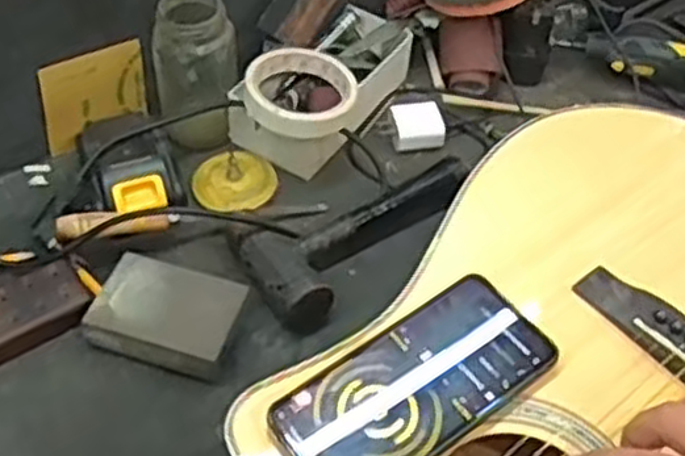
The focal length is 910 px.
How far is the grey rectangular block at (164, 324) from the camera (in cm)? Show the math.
Edge pixels: (94, 297), (231, 337)
True size: about 10.4 cm
Size in the image = sqrt((231 - 94)^2 + (337 - 297)^2) = 143 px
Depth = focal length * true size / size in the image = 910 * 10.4 / 143 = 66.2 cm
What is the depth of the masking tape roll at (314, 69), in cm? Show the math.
Edge pixels: (241, 93), (358, 93)
True size: about 9.8 cm
Size in the image = 358 - 241 = 117 px
Depth = focal length * true size / size in the image = 910 * 9.8 / 117 = 76.2 cm
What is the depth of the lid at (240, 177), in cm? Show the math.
Edge pixels: (190, 181), (279, 181)
True size: about 7.5 cm
Size in the image = 279 - 190 = 89 px
Depth = focal length * true size / size in the image = 910 * 7.5 / 89 = 76.7 cm
